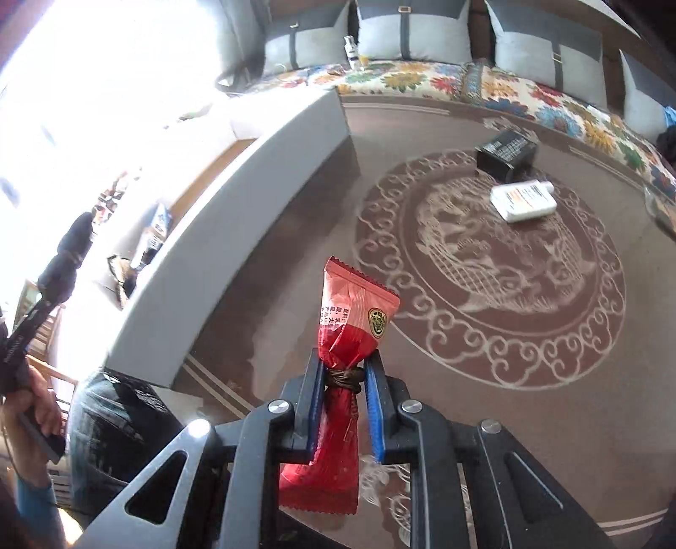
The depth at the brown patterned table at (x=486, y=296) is 22.4 centimetres.
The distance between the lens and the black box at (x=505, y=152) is 26.2 centimetres.
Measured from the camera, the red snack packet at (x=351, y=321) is 10.8 centimetres away.
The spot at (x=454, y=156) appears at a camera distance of 32.4 centimetres.
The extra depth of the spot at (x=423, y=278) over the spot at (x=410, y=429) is 17.7 centimetres.
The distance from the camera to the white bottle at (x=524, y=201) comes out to 24.3 centimetres.
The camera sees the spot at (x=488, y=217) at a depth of 26.3 centimetres.
